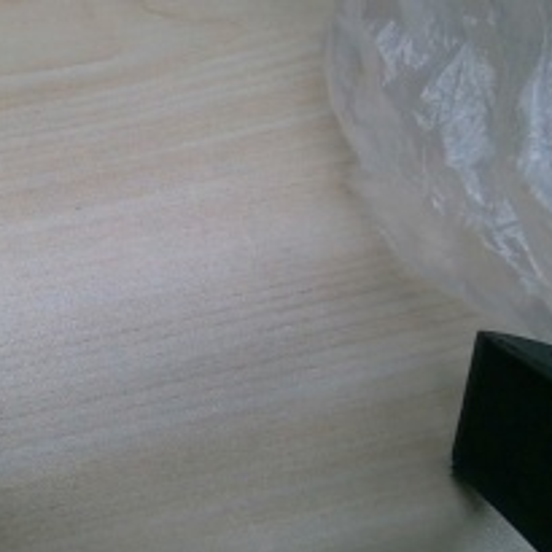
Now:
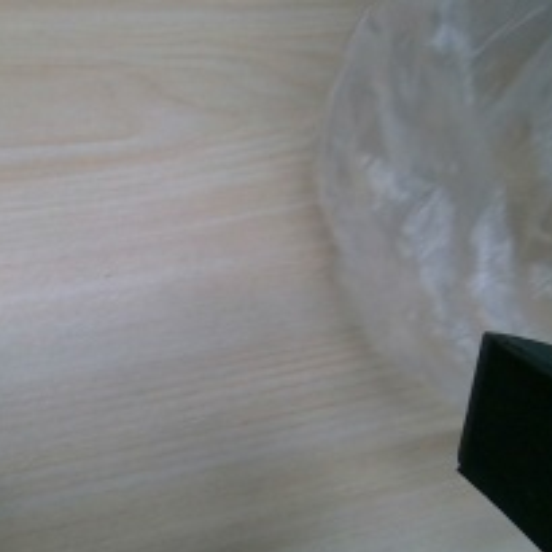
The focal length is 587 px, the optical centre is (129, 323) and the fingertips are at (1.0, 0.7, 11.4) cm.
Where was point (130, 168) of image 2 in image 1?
[109, 90]
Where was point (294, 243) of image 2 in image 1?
[303, 159]
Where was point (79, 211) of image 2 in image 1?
[49, 140]
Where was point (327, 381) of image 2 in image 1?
[343, 314]
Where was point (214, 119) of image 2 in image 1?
[207, 31]
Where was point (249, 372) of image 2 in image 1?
[245, 308]
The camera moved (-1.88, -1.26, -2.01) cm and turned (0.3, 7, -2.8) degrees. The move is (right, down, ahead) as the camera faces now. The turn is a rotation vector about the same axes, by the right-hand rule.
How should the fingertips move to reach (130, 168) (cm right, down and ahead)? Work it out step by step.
Same point in image 1: (109, 90)
Lens distortion: small
With the camera's turn undone = (109, 90) rotated by (-0.3, -7, 2.8) degrees = (48, 89)
Parallax in x = 48 - 130 = -82 px
Pixels from centre = 48 - 129 = -81 px
Depth = (focal length · move right - pixels from centre · move ahead) / parallax = (587 · (-1.88) - (-81) · (-2.01)) / (-82) = (-1103.56 - 162.81) / (-82) = -1266.37 / (-82) = 15.4 cm
Right of the camera = (x - centre x) · depth / focal length = (130 - 129) · 15.4 / 587 = 0.0 cm
Down from the camera = (y - centre y) · depth / focal length = (168 - 323) · 15.4 / 587 = -4.1 cm
Offset = (right, down, depth) - fingertips = (0.0, -4.1, 15.4) - (1.0, 0.7, 11.4) = (-1.0, -4.8, 4.0) cm
Would closing now pinch that exact spot? no
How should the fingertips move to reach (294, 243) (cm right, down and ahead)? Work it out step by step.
Same point in image 1: (303, 159)
Lens distortion: small
With the camera's turn undone = (303, 159) rotated by (-0.3, -7, 2.8) degrees = (235, 174)
Parallax in y = 174 - 243 = -69 px
Pixels from centre = 174 - 323 = -149 px
Depth = (focal length · move down - pixels from centre · move ahead) / parallax = (587 · (-1.26) - (-149) · (-2.01)) / (-69) = (-739.62 - 299.49) / (-69) = -1039.11 / (-69) = 15.1 cm
Right of the camera = (x - centre x) · depth / focal length = (294 - 129) · 15.1 / 587 = 4.2 cm
Down from the camera = (y - centre y) · depth / focal length = (243 - 323) · 15.1 / 587 = -2.1 cm
Offset = (right, down, depth) - fingertips = (4.2, -2.1, 15.1) - (1.0, 0.7, 11.4) = (3.2, -2.8, 3.7) cm
Would closing now pinch that exact spot? no
